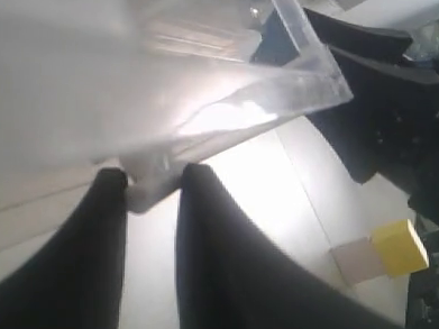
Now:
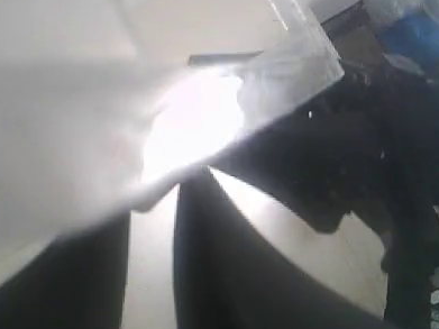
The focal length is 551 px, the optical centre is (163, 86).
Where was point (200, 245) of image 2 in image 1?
on the gripper
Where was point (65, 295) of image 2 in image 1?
on the gripper
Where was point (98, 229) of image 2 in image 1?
on the gripper
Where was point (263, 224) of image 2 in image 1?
hidden
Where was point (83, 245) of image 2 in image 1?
on the gripper
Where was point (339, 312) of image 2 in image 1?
on the gripper
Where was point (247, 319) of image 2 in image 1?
on the gripper
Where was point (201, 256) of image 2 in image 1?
on the gripper
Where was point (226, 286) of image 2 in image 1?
on the gripper
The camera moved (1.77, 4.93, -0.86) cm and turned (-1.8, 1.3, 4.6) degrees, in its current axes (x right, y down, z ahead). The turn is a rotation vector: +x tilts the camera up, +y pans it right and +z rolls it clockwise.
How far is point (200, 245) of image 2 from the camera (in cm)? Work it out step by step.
Match in image 1: it moves with the camera, so can't triangulate
Depth by eye: about 8.6 cm
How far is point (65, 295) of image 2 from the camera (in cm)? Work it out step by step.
Match in image 1: it moves with the camera, so can't triangulate
Depth by eye: about 6.8 cm
